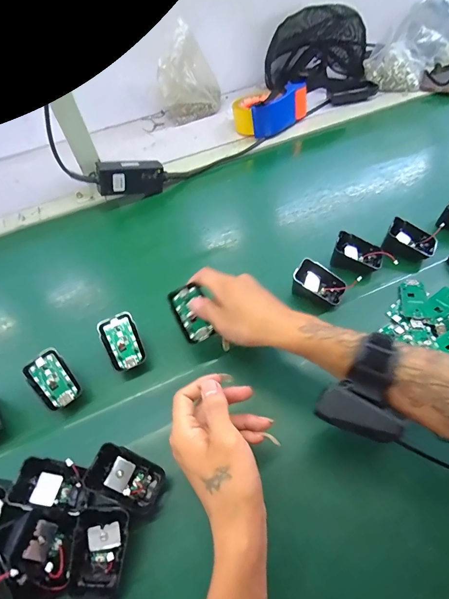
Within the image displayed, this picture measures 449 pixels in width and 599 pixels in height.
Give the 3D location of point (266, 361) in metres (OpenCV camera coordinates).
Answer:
(0.053, 0.077, 0.412)

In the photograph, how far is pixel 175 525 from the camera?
12.80 inches

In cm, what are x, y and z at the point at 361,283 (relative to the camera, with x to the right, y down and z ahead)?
(18.9, -2.2, 45.8)

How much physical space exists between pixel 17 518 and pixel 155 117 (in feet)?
2.75

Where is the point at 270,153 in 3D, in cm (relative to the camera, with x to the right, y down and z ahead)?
(10.4, -32.7, 75.0)

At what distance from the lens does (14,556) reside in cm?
26.3

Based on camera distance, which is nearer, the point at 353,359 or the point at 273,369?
the point at 353,359

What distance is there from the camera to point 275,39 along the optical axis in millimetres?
768

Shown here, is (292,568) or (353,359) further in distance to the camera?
(292,568)

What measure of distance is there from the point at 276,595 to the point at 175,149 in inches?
29.78

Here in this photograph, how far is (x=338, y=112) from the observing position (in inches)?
28.96

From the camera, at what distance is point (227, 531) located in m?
0.24

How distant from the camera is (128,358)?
40.7 cm

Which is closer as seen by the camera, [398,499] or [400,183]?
[398,499]

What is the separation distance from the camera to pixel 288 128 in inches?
28.34

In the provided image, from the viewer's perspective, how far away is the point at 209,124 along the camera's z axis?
30.19 inches

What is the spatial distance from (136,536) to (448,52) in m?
1.00

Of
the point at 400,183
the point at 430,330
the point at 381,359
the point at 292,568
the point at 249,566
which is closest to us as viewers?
the point at 249,566

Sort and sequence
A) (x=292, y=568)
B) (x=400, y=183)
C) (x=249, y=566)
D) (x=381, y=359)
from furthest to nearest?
1. (x=400, y=183)
2. (x=292, y=568)
3. (x=381, y=359)
4. (x=249, y=566)

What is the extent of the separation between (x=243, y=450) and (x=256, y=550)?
0.07 m

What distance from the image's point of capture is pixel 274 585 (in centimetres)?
32.9

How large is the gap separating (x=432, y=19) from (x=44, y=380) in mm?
972

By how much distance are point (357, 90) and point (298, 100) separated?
0.21 metres
